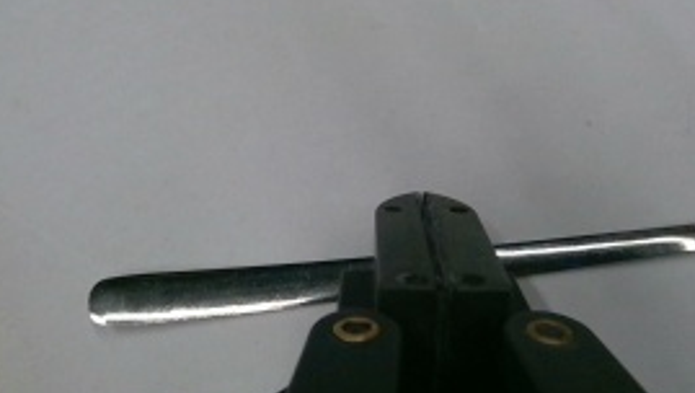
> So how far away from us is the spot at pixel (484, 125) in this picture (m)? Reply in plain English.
The spot at pixel (484, 125) appears at a camera distance of 0.122 m.
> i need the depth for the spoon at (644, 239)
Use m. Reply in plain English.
The distance between the lens and the spoon at (644, 239) is 0.108 m.
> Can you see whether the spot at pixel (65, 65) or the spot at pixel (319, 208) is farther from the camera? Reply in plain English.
When the spot at pixel (65, 65) and the spot at pixel (319, 208) are compared by camera distance, the farther is the spot at pixel (65, 65).
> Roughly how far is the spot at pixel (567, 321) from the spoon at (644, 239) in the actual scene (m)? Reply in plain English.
The direct distance between the spot at pixel (567, 321) and the spoon at (644, 239) works out to 0.051 m.
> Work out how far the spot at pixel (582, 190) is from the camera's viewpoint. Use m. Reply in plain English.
The camera is separated from the spot at pixel (582, 190) by 0.114 m.
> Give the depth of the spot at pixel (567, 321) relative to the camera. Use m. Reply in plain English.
The camera sees the spot at pixel (567, 321) at a depth of 0.069 m.
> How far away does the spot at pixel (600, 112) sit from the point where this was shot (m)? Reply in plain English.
The z-distance from the camera to the spot at pixel (600, 112) is 0.120 m.
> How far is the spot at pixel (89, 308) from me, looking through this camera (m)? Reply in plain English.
The distance from the camera to the spot at pixel (89, 308) is 0.115 m.
